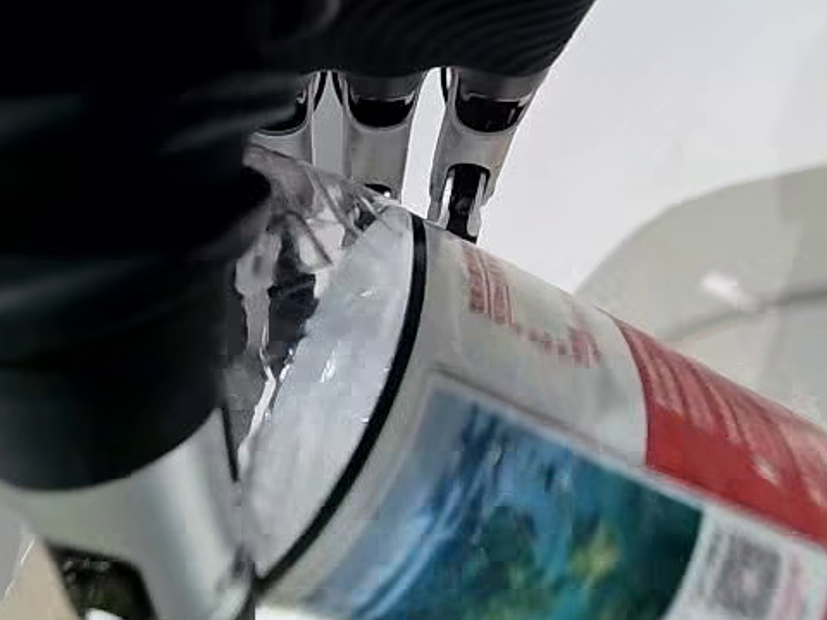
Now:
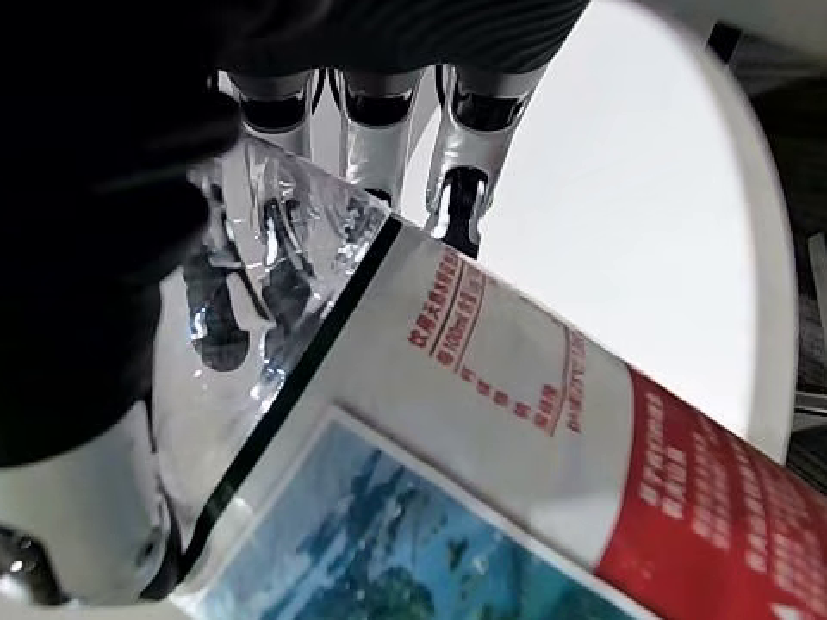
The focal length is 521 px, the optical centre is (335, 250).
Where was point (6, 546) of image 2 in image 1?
on the gripper
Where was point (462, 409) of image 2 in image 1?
moved
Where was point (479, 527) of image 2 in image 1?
moved
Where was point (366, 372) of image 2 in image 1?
moved
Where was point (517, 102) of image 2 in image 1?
on the gripper
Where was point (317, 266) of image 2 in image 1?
moved
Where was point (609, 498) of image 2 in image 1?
moved
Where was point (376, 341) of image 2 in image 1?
moved
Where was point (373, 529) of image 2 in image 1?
moved
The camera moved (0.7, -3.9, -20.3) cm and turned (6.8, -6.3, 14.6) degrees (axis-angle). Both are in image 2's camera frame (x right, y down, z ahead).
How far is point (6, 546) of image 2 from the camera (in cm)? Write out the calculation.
In image 1: it moves with the camera, so can't triangulate
Depth by eye ~ 6.7 cm
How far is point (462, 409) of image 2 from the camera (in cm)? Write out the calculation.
In image 1: it moved, so can't triangulate
Depth by eye ~ 8.7 cm
